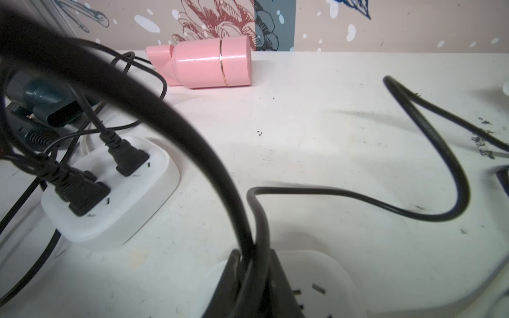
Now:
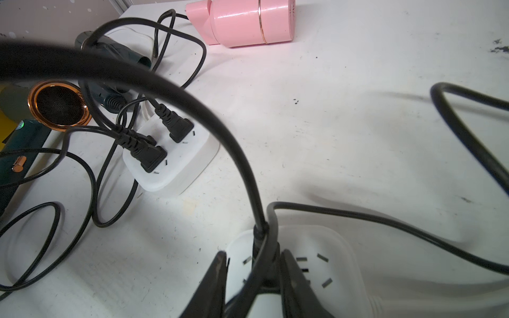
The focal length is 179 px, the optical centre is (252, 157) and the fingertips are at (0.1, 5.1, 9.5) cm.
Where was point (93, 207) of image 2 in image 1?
out of view
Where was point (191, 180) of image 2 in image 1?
[141, 223]
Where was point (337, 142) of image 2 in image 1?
[303, 166]
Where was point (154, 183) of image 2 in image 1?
[87, 229]
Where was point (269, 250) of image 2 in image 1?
[260, 271]
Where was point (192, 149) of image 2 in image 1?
[145, 182]
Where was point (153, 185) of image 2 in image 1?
[84, 232]
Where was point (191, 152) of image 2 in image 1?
[144, 185]
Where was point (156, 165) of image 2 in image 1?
[92, 206]
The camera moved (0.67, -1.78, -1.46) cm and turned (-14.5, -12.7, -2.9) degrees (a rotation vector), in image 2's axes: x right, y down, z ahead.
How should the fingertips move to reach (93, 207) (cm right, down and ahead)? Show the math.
In image 1: out of view, so can't triangulate
Depth ≈ 21.9 cm
Right of the camera ≈ -19.6 cm
Down from the camera ≈ 5.8 cm
From the fingertips = (right, down, depth) − fingertips = (-19.6, 5.8, 21.9) − (0.1, 5.1, 9.5) = (-19.7, 0.7, 12.4) cm
Between the fingers? no
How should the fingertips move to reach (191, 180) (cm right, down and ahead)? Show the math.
In image 1: (141, 223)
Lens distortion: small, but non-square pixels can throw off triangulation
Depth ≈ 20.0 cm
Right of the camera = (x − centre x) × depth ÷ focal length = (191 − 252) × 20.0 ÷ 179 = -6.8 cm
Down from the camera = (y − centre y) × depth ÷ focal length = (180 − 157) × 20.0 ÷ 179 = 2.6 cm
From the fingertips = (right, down, depth) − fingertips = (-6.8, 2.6, 20.0) − (0.1, 5.1, 9.5) = (-6.9, -2.5, 10.5) cm
Between the fingers? no
